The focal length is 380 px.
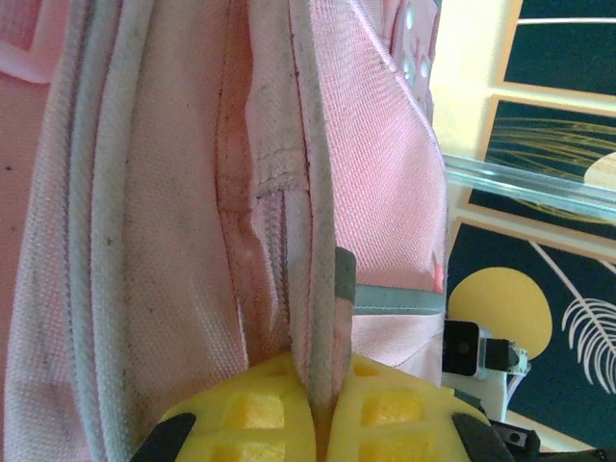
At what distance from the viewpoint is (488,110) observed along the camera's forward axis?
593 mm

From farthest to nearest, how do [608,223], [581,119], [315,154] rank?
[608,223], [581,119], [315,154]

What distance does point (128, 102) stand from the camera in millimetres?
79

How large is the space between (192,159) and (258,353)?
0.163ft

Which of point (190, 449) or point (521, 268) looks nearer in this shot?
point (190, 449)

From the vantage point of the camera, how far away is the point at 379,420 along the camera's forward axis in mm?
72

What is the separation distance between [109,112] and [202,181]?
0.025 m

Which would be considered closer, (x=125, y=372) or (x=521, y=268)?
(x=125, y=372)

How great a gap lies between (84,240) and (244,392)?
0.145 feet

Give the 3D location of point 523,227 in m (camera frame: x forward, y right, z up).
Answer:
(0.737, 0.423, 0.011)

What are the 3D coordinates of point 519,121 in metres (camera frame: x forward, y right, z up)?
(0.593, 0.334, 0.175)

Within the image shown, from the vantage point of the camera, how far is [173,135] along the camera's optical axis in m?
0.087

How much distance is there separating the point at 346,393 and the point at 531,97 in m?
0.595

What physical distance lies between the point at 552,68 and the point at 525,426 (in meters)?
0.577

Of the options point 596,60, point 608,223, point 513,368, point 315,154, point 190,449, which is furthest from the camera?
point 608,223

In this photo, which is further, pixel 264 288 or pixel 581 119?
pixel 581 119

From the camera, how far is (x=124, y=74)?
0.079 meters

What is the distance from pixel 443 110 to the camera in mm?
639

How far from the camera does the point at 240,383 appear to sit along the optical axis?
76mm

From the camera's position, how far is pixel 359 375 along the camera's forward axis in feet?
0.266

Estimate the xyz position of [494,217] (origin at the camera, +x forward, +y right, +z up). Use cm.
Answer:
(75.7, 37.6, 3.3)

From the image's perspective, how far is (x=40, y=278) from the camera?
75 mm

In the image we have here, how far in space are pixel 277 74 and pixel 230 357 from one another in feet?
0.223
